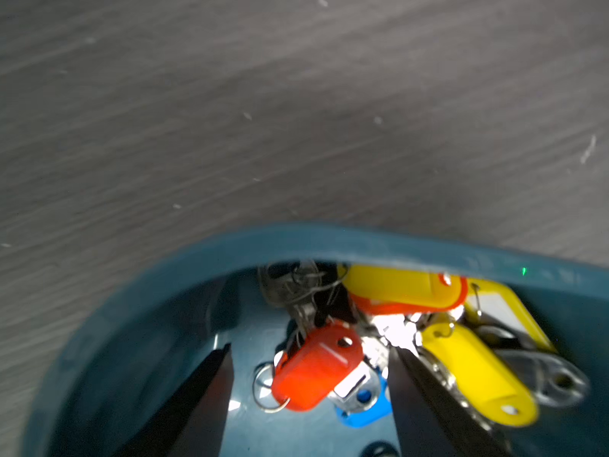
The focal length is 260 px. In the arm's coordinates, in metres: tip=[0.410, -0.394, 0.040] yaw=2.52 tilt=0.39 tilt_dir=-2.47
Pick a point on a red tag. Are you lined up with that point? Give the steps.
Red tag: at (330, 354)
Spot straight below the gripper: (303, 361)
Offset right in the image ≈ 0.010 m
Offset up in the image ≈ 0.003 m
Image right, in the arm's axes = (cos(yaw), sin(yaw)) = (cos(2.52), sin(2.52)) = (-0.813, 0.582)
Image up, in the arm's axes = (-sin(yaw), cos(yaw)) = (-0.582, -0.813)
Move = offset right × image right + offset up × image up = 0.010 × (-0.813, 0.582) + 0.003 × (-0.582, -0.813) = (-0.010, 0.003) m
Target = tip + move = (0.410, -0.394) + (-0.010, 0.003) = (0.400, -0.391) m
Length of the move = √((-0.010)² + 0.003²) = 0.010 m
Lined up (within 0.02 m)? 0.010 < 0.02, so yes
